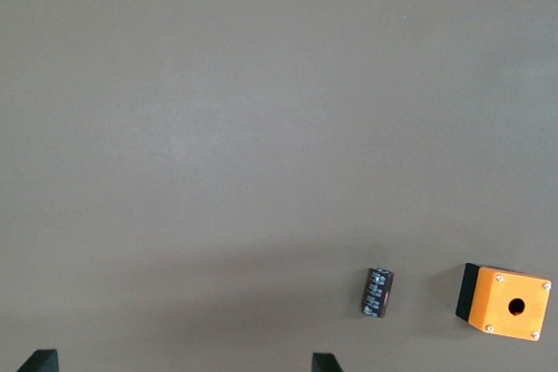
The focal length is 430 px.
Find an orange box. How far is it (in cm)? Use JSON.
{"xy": [500, 302], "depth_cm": 53.1}
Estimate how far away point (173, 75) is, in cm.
57.5
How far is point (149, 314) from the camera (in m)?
0.60
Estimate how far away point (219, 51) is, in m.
0.57
